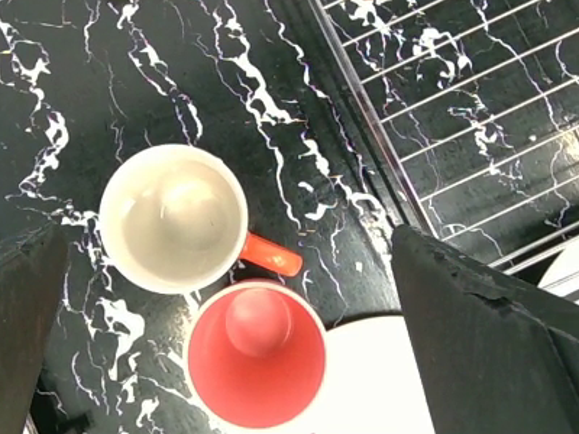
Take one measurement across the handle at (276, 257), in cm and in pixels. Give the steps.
Physical span ≈ 3.5 cm
Edge pixels: (245, 245), (300, 267)
Apparent span = √((300 − 245)² + (267 − 245)²) = 59 px
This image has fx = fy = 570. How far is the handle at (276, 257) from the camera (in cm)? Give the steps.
Depth = focal length × physical span ÷ apparent span = 570 × 3.5 ÷ 59 = 33.8 cm
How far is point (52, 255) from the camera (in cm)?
13.8
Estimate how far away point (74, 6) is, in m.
0.43
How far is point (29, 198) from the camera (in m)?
0.42
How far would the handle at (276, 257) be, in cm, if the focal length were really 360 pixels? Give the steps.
Depth = focal length × physical span ÷ apparent span = 360 × 3.5 ÷ 59 = 21.4 cm
